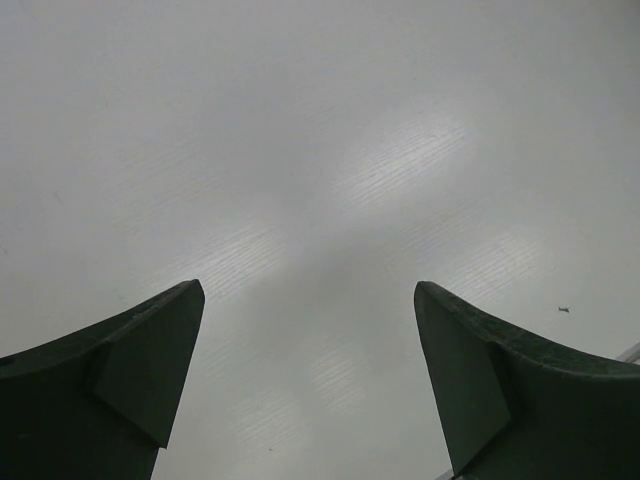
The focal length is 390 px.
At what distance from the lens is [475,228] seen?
38.2cm

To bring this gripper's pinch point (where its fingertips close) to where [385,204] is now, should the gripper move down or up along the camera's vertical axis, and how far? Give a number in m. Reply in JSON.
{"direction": "up", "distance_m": 0.055}

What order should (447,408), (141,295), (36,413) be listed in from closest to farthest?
(36,413) < (447,408) < (141,295)

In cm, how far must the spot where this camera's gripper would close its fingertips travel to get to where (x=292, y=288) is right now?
21.3

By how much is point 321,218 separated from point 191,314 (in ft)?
0.776

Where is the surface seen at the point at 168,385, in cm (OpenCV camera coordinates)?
(-4.7, 4.2, 11.8)

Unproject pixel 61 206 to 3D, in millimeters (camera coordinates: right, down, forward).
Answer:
(-232, -35, 343)

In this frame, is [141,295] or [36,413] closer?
[36,413]

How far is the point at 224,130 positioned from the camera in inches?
14.21

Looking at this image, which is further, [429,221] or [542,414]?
[429,221]

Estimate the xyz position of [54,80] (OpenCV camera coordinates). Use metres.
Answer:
(-0.241, -0.148, 0.347)

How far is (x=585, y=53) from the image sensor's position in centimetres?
40.5

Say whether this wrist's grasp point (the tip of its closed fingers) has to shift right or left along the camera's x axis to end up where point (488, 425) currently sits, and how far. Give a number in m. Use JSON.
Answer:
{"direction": "right", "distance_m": 0.042}

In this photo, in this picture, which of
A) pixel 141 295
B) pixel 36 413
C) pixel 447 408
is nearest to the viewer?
pixel 36 413

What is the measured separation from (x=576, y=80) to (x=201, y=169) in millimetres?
391

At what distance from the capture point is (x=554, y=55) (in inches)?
15.77

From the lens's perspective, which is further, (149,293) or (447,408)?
(149,293)

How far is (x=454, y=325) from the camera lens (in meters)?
0.105

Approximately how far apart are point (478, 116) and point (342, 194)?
0.160m

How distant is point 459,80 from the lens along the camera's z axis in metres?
0.387

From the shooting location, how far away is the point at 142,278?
1.140 ft

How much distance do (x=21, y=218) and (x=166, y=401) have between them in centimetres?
32.0

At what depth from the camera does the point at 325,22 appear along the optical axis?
0.376 meters

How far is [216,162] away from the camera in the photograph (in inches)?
14.13

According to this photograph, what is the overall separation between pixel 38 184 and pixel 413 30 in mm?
379

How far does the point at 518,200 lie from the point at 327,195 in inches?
7.56

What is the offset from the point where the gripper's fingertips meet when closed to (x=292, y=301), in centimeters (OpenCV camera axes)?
(-2.2, 3.5, 21.1)
